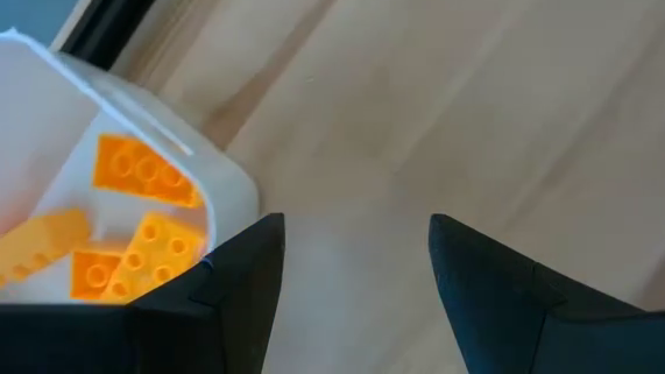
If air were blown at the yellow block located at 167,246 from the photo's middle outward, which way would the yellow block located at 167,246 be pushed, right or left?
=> left
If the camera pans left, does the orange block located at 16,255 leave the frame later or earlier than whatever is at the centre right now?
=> later
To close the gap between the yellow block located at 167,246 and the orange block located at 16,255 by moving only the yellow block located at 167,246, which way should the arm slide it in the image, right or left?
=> left
